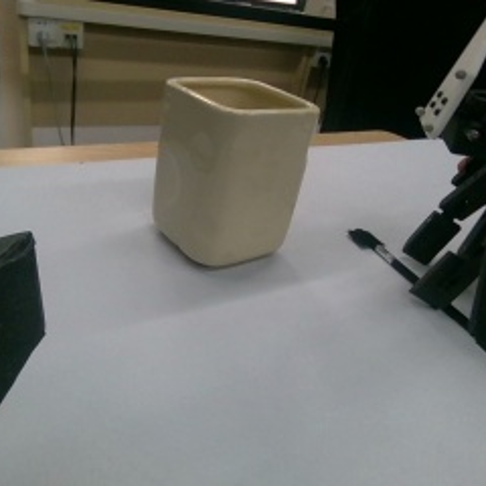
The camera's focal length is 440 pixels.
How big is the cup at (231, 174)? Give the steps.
Actual size: about 13.6 cm
Edges: (218, 267), (245, 80)
Apparent size = sqrt((245 - 218)^2 + (267 - 80)^2) = 189 px
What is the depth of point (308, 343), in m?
0.25
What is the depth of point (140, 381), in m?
0.21
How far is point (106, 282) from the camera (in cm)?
27.2
